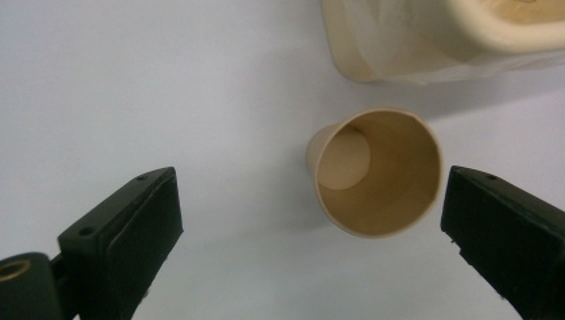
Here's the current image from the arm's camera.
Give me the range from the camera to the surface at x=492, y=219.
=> 76 mm
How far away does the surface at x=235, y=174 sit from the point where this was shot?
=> 227 mm
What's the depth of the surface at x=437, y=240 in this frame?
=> 257 mm
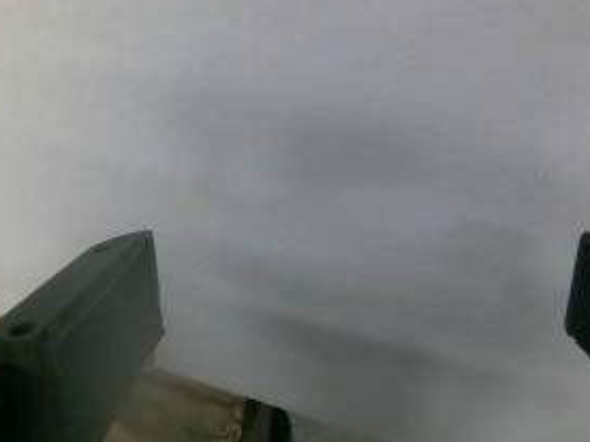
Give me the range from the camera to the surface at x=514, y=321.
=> 131 mm
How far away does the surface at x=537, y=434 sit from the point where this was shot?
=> 144 mm
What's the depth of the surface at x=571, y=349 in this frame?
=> 133 mm
